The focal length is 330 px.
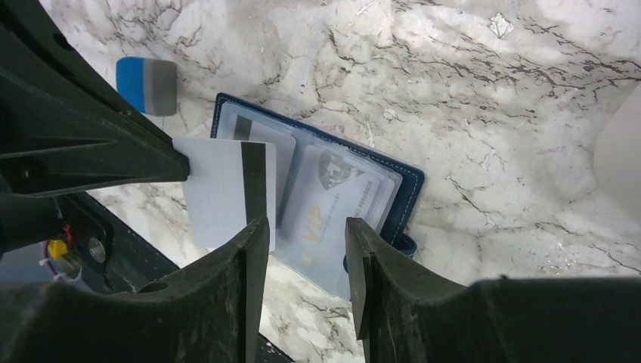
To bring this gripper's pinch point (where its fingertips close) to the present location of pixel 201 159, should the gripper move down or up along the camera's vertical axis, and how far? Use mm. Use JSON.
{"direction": "up", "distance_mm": 31}

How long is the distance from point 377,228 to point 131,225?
276 millimetres

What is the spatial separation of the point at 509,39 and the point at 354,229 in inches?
4.75

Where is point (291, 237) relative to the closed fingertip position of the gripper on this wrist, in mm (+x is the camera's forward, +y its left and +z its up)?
(82, 15, -20)

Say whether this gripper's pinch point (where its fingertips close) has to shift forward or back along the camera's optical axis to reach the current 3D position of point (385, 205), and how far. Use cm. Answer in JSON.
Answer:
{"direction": "forward", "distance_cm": 4.1}

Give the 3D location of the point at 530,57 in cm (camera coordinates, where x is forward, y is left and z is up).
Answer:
(15.4, -9.9, 6.0)

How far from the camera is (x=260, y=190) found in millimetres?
188

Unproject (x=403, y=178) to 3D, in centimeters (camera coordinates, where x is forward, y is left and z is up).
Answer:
(18.8, -4.6, 0.3)

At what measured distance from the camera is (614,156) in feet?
0.485

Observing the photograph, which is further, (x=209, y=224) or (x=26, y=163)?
(x=209, y=224)

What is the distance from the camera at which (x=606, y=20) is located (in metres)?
0.139

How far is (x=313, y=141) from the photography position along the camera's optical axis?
0.208m

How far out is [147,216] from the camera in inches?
12.77

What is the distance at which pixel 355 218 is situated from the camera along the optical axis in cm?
14.1

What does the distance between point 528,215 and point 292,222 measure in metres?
0.141

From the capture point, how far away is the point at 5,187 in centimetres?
15.0

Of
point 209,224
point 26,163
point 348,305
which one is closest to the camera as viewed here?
point 26,163

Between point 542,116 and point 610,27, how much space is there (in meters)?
0.042

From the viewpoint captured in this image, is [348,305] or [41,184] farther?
[348,305]

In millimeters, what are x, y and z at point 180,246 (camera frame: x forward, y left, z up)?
(310, 136, -60)

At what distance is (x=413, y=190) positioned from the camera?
189 mm

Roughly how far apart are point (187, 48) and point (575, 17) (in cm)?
24.4

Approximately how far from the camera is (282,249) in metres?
0.237

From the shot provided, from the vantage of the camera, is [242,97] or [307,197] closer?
[307,197]

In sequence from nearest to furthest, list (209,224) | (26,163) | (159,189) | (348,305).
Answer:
1. (26,163)
2. (209,224)
3. (348,305)
4. (159,189)

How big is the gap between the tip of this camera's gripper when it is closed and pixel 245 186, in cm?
5.4

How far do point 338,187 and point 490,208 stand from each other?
87 millimetres
